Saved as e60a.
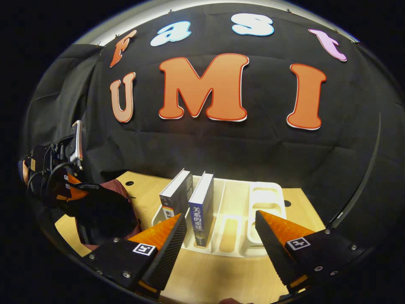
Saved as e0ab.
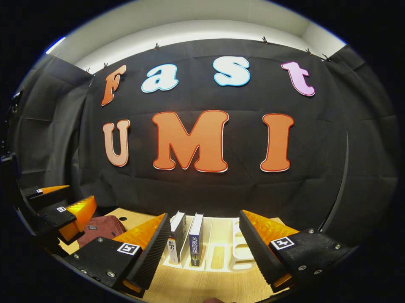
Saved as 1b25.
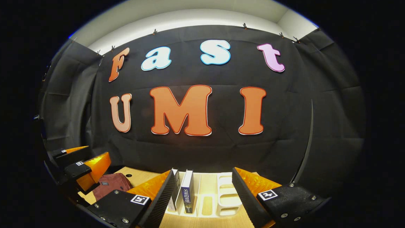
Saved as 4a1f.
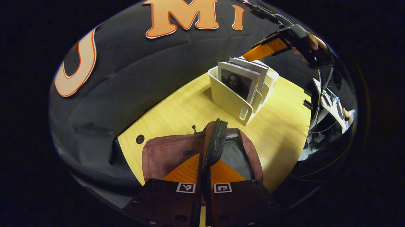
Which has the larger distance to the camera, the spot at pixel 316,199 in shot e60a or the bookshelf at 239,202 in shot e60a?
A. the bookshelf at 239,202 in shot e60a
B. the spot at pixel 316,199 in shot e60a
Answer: B
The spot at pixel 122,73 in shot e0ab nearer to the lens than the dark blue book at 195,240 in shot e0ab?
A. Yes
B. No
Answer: B
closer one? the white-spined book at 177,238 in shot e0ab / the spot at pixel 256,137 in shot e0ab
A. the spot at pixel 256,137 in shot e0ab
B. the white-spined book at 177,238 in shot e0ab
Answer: B
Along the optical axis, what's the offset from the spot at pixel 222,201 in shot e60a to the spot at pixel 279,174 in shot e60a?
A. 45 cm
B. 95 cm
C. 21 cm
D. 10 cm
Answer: D
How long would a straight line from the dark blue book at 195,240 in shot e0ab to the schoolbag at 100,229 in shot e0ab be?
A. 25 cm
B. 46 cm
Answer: B
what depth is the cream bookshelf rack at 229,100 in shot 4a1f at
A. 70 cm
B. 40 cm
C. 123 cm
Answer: B
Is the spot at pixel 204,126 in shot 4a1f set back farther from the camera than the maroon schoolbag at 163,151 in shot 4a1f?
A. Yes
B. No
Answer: A
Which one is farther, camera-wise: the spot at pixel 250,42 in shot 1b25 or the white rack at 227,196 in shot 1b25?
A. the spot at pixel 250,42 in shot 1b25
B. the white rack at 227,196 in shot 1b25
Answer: A
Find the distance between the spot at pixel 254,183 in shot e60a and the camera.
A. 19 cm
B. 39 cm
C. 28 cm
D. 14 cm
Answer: B
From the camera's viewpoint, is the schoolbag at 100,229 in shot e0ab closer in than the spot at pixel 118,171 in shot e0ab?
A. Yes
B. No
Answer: A
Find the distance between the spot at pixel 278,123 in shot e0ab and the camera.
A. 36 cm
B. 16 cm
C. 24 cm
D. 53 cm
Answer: D
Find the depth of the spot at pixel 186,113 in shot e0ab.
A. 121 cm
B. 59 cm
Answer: B
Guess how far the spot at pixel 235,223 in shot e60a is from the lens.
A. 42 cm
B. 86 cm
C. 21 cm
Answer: A
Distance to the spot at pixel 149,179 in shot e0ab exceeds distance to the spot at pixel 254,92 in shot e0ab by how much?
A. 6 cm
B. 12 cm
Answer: B
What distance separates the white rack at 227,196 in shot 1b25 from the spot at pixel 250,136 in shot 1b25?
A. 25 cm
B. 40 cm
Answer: B
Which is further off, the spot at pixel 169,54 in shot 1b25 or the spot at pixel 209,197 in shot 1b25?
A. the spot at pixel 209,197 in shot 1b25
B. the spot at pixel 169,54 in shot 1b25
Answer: B
